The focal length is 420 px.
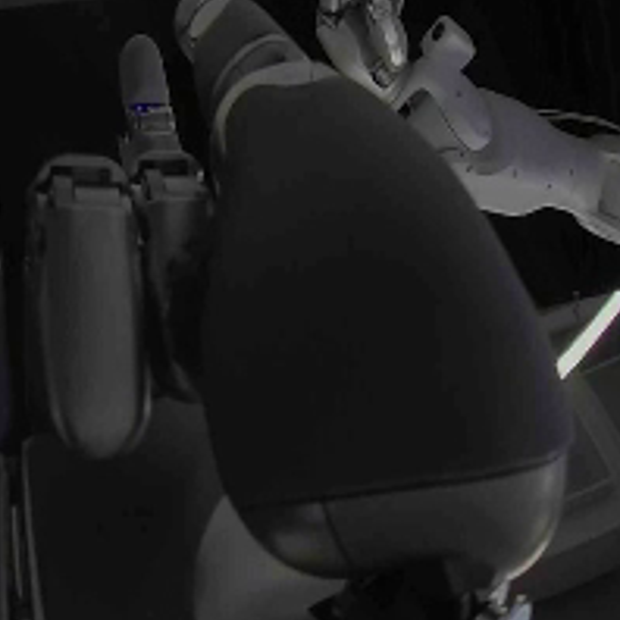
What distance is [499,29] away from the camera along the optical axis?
1.107m

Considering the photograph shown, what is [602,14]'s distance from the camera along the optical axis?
1.065 m

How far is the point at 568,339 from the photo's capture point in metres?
1.840

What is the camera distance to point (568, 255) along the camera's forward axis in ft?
4.337

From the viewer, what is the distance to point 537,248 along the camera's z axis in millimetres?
1311

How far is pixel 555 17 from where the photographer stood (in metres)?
1.141

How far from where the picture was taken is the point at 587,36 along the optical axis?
3.687ft

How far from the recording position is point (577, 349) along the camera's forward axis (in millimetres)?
1764

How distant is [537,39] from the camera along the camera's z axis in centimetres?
118.4
